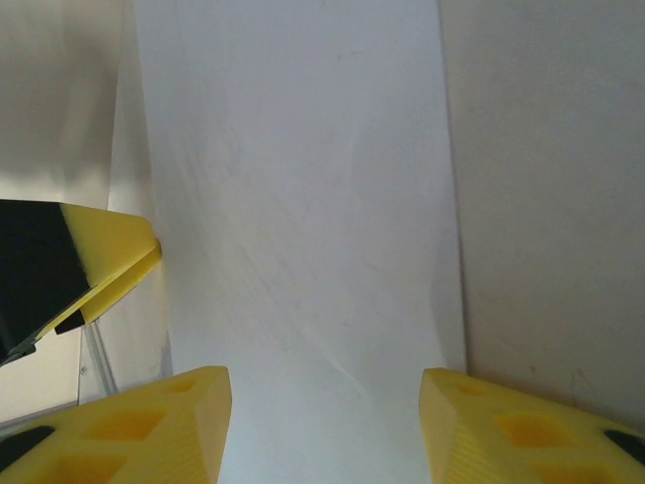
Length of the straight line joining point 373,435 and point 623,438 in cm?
6.8 centimeters.
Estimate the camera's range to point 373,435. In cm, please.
11.6 centimeters.
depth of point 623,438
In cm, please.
6.2 centimeters.
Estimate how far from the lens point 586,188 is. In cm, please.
6.9 centimeters.
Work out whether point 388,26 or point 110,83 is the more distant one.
Point 110,83.
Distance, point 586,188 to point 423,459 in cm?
7.6 centimeters.
